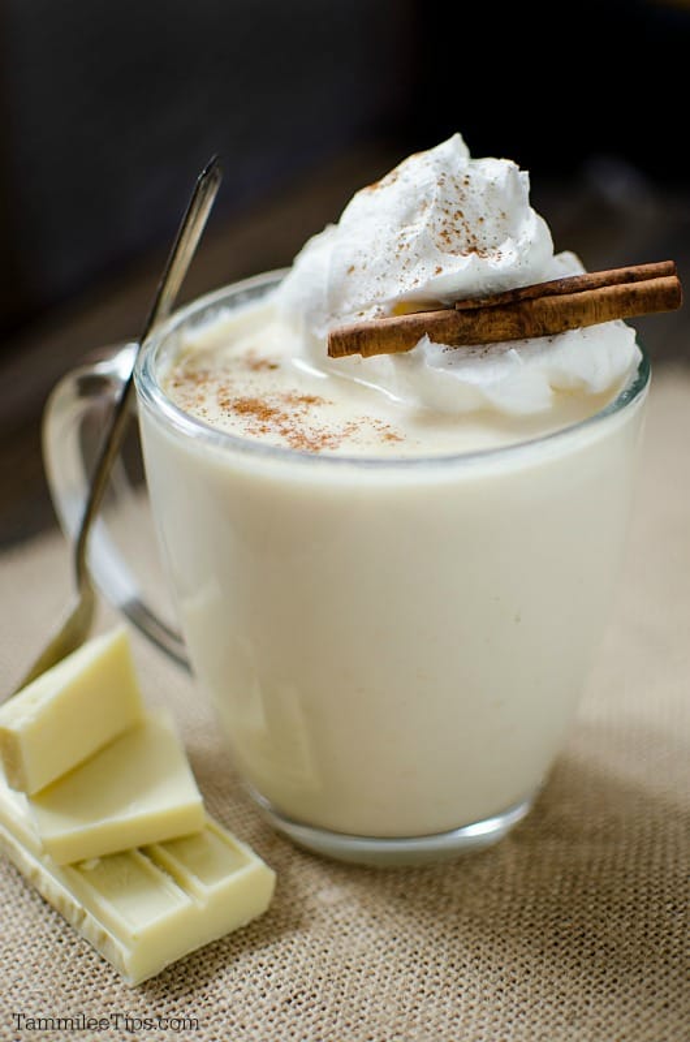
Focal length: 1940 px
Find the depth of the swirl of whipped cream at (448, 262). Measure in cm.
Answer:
Around 32.8 centimeters.
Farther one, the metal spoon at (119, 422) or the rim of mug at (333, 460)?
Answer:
The metal spoon, it's more distant.
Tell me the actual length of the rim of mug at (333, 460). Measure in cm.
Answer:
Somewhere around 8.4 centimeters.
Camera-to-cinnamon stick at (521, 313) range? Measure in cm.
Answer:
32.6 centimeters.
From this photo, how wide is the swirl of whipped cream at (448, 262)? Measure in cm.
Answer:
Something like 5.7 centimeters.
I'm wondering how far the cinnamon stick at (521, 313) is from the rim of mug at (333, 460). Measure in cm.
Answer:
The distance is about 4.5 centimeters.
